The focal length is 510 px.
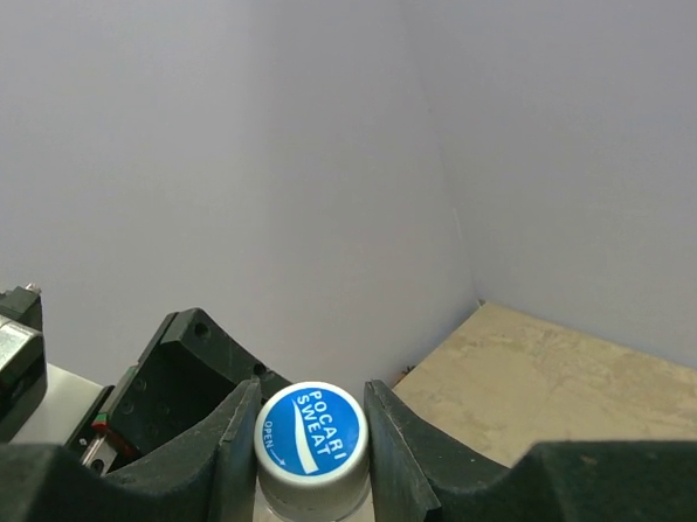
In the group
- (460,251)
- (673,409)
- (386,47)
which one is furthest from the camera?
(460,251)

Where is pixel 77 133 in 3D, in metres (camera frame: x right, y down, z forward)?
(-0.305, -0.143, 0.554)

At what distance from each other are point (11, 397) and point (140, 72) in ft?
1.717

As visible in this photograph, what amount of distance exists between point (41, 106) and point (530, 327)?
0.804 metres

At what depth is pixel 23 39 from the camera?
50.8 cm

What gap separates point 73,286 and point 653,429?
755 mm

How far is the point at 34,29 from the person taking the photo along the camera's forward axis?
51.2 centimetres

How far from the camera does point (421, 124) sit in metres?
0.842

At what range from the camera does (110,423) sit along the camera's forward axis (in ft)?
0.589

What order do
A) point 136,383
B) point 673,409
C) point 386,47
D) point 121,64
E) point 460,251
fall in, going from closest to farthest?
point 136,383 < point 121,64 < point 673,409 < point 386,47 < point 460,251

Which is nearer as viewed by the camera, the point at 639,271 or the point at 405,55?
the point at 639,271

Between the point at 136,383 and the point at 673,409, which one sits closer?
the point at 136,383

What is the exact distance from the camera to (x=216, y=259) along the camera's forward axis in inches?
26.87

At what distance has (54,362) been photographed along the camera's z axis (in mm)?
586

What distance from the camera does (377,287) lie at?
859 mm

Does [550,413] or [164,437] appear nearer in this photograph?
[164,437]

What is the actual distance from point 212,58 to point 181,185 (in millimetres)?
161

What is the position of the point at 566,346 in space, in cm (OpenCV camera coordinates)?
(35.4, 14.0, 84.2)

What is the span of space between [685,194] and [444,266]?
15.92 inches

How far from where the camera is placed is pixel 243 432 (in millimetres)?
107

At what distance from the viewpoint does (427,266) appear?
918 mm

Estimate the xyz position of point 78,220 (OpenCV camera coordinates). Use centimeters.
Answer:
(-31.4, -4.8, 57.3)

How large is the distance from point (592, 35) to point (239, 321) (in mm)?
572
